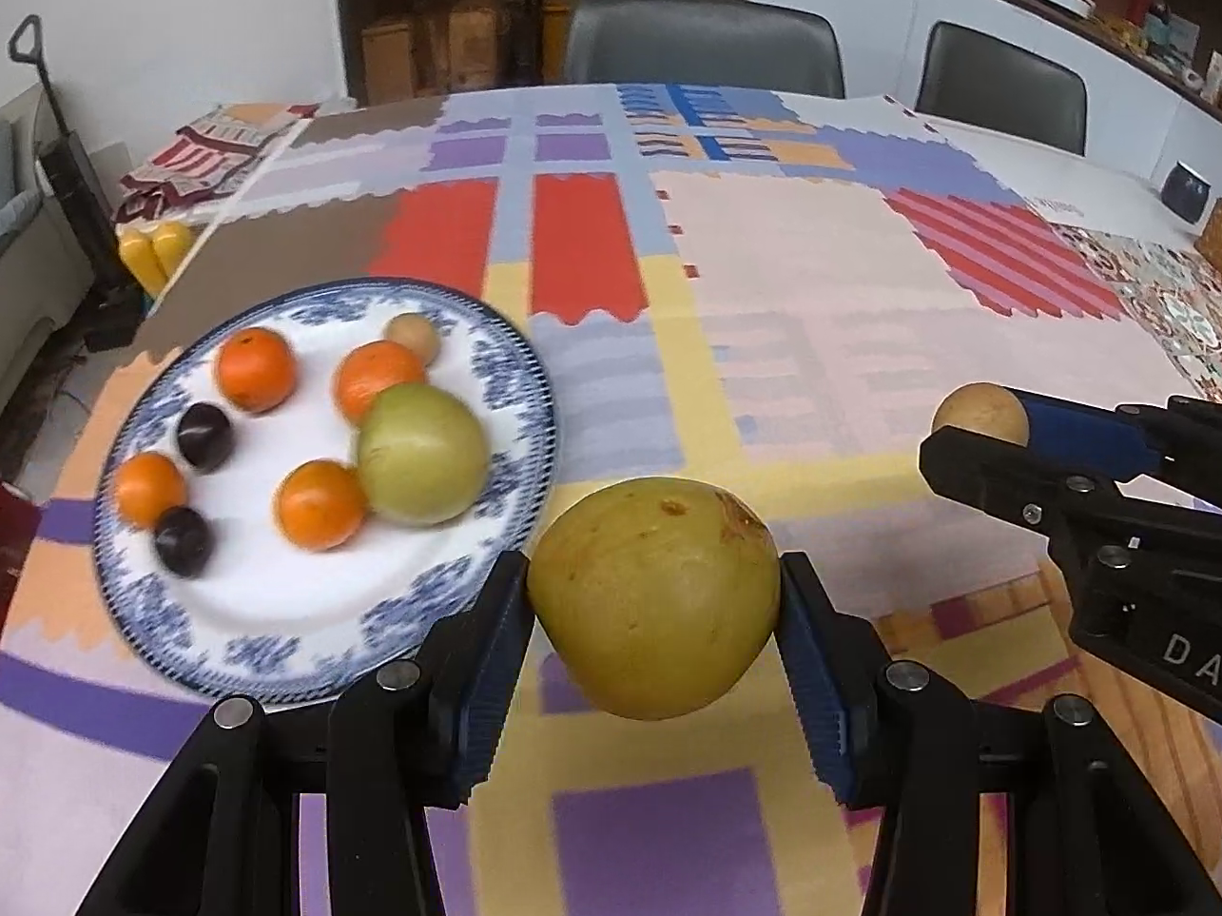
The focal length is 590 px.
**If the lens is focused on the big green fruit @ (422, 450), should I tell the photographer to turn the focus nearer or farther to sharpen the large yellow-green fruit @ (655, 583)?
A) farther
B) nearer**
B) nearer

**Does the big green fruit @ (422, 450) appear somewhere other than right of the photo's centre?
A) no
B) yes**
B) yes

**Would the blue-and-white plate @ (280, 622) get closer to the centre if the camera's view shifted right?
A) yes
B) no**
B) no

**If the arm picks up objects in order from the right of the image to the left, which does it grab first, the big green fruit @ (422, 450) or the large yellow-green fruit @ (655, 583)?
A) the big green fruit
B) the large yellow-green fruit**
B) the large yellow-green fruit

